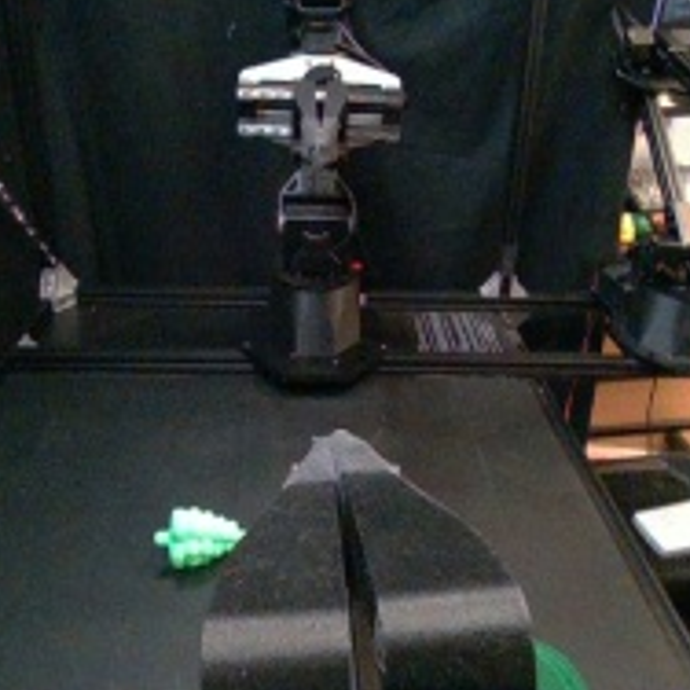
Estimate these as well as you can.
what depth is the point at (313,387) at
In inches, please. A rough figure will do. 34 inches.
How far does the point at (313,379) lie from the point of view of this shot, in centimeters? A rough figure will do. 86 centimeters.
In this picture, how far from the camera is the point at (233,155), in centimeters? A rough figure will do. 111 centimeters.
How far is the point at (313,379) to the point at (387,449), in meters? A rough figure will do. 0.15 meters.
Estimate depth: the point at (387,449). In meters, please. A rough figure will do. 0.77 meters.
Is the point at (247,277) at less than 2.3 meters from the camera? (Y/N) Y.
